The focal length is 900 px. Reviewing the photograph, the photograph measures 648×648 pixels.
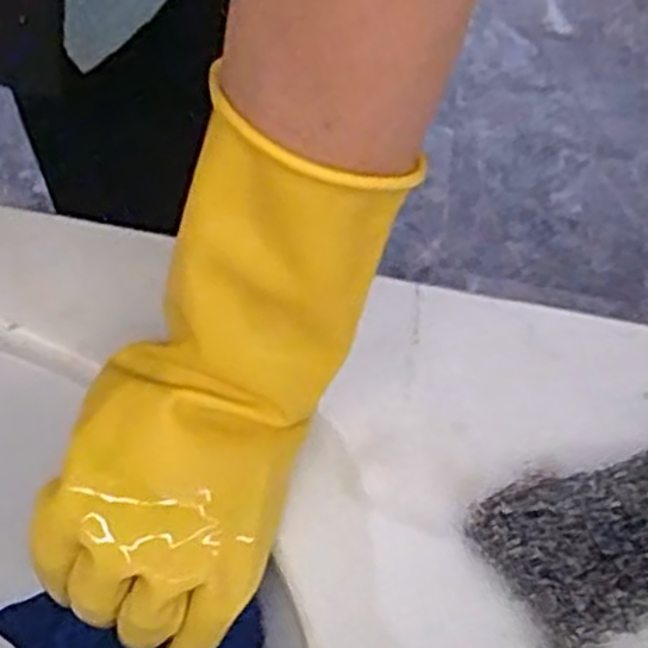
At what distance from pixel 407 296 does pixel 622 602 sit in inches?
7.25

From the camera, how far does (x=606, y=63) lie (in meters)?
1.488

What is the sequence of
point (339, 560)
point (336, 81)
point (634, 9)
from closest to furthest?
point (336, 81) → point (339, 560) → point (634, 9)

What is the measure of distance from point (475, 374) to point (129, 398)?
0.175 metres

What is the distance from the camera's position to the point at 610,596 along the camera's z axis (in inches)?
13.89

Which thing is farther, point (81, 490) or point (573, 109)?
point (573, 109)

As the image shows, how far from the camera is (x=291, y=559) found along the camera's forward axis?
373 mm

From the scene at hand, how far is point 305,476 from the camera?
396 millimetres

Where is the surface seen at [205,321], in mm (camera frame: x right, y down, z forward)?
(-44, 0, 332)

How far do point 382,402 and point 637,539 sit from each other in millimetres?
129

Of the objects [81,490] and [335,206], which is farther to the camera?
[81,490]

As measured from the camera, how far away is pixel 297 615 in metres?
0.364

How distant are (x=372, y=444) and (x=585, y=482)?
0.095m

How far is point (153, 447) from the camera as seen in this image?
13.76 inches

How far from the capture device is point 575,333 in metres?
0.463

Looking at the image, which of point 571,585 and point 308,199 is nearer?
point 308,199

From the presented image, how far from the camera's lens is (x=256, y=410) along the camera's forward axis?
360 mm

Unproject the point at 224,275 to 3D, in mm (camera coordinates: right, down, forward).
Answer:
(-35, -16, 320)

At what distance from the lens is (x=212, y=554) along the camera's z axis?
1.138 feet

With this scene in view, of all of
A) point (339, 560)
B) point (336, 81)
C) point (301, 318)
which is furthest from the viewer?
point (339, 560)

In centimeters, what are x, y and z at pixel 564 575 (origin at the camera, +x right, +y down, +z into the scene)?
(9.8, 10.2, 36.2)

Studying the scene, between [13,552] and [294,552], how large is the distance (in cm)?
18.1

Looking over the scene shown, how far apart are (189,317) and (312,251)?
5.3cm
